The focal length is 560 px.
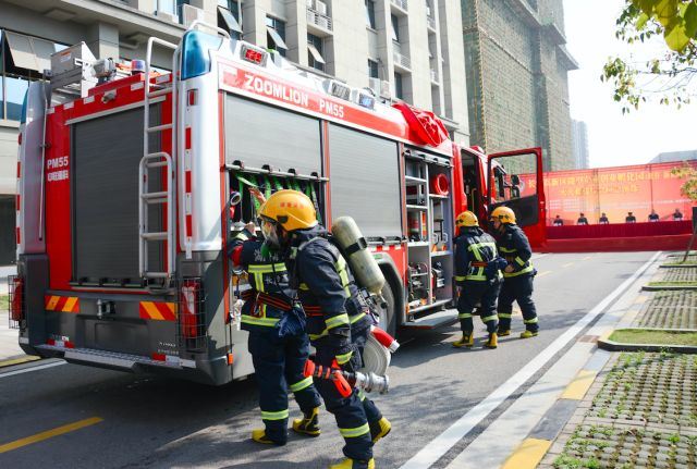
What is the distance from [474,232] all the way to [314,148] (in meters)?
2.83

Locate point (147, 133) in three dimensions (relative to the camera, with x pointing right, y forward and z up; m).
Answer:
(-1.53, 4.28, 0.77)

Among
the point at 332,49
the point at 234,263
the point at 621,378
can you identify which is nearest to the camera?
the point at 234,263

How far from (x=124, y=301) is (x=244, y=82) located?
198 centimetres

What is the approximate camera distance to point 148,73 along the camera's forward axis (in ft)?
14.0

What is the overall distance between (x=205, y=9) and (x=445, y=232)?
1521 cm

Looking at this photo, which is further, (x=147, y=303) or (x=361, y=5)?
(x=361, y=5)

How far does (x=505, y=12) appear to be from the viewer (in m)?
74.3

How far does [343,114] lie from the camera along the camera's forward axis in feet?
18.5

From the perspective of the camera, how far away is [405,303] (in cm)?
651

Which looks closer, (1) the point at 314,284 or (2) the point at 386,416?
(1) the point at 314,284

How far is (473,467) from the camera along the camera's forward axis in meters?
3.46

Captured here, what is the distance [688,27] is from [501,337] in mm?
6171

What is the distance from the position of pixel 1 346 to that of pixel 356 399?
21.9 ft

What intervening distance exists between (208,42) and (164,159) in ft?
3.08

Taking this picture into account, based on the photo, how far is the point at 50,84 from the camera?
5.28m

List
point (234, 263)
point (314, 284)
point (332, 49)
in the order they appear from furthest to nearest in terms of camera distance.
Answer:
point (332, 49)
point (234, 263)
point (314, 284)

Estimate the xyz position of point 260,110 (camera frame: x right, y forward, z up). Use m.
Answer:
(-0.71, 4.59, 1.01)

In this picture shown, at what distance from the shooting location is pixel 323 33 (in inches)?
1009

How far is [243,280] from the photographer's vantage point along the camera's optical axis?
4.30m

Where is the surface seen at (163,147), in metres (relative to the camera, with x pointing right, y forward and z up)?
(-1.41, 4.31, 0.67)

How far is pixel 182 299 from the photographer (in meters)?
3.98
